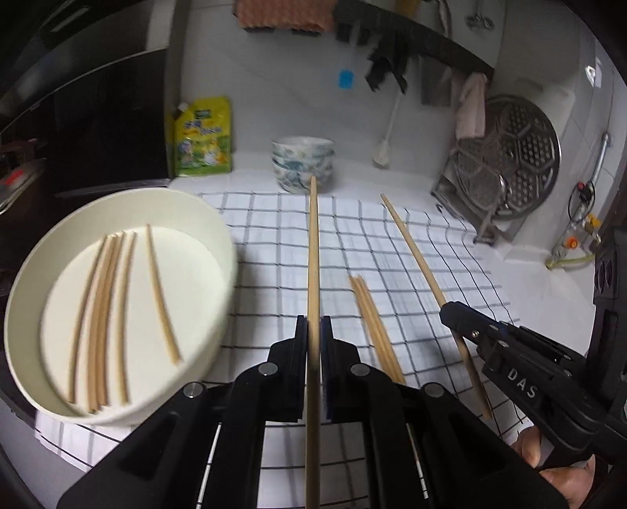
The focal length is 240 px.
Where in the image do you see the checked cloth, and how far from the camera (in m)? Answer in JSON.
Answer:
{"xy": [396, 243], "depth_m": 0.390}

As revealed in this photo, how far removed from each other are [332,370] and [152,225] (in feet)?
1.048

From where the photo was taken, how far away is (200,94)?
14.87 inches

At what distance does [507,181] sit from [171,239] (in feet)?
2.049

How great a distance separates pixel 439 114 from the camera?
1.480 ft

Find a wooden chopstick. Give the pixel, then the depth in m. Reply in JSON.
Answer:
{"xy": [312, 251], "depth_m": 0.162}

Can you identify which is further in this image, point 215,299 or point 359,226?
point 359,226

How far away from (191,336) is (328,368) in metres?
0.161

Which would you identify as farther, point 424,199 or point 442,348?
point 424,199

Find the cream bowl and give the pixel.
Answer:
[220, 290]

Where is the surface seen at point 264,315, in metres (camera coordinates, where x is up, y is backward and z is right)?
(-0.056, -0.249, -0.052)

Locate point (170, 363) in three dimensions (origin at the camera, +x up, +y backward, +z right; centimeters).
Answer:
(-8.7, -16.7, -12.3)

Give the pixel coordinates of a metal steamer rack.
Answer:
(510,165)

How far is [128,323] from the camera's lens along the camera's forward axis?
18.0 centimetres

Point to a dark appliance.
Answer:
(98,129)

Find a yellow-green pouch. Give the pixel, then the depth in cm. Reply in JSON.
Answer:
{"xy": [203, 137], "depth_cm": 42.5}

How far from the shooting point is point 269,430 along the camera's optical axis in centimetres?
16.3

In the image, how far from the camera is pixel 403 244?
0.392 meters

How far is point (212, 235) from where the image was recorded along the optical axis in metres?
0.250

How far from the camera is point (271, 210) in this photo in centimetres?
38.2

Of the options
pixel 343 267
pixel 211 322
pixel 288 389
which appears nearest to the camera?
pixel 288 389

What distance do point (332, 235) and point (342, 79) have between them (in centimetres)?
30.4

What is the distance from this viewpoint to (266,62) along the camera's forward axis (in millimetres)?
356
